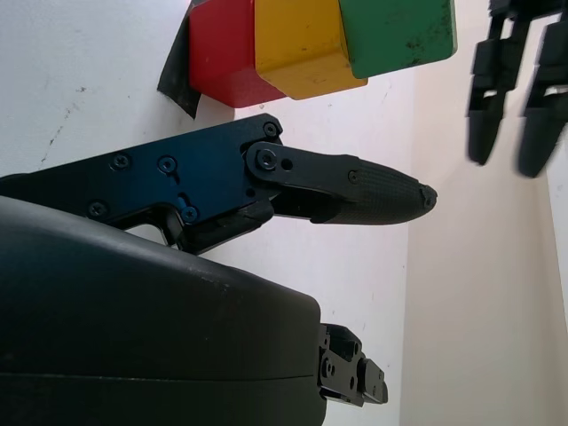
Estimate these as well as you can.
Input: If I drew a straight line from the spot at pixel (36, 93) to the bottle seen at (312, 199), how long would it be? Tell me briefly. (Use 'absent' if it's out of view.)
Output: absent
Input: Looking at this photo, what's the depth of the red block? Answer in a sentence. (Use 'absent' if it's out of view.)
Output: In this image, the depth of the red block is roughly 19 cm.
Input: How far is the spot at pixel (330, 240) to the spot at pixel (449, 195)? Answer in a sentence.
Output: The distance separating the spot at pixel (330, 240) and the spot at pixel (449, 195) is roughly 31 cm.
